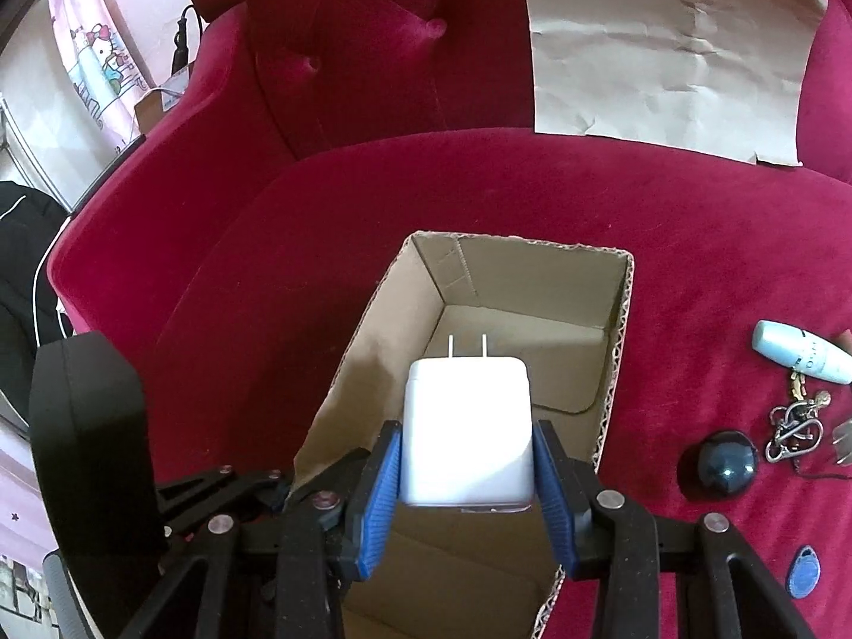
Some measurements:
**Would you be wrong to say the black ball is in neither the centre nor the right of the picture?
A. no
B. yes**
B

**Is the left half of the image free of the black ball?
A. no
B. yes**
B

